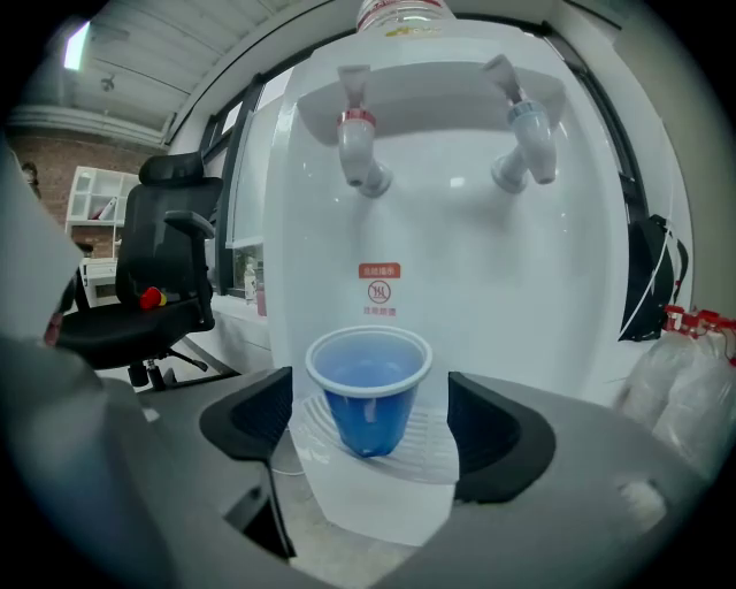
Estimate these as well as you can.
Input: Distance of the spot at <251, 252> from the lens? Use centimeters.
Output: 106.5 cm
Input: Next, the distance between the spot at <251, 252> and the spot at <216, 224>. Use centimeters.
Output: 39.0 cm
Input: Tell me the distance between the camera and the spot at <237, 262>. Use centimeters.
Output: 113.0 cm
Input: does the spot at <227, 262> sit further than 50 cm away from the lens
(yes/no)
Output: yes
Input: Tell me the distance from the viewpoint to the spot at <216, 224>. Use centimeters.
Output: 100.8 cm
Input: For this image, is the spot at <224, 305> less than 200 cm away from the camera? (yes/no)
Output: yes
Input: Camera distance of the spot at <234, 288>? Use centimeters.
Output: 111.6 cm
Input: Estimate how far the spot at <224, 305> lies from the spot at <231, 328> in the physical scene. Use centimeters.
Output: 27.0 cm
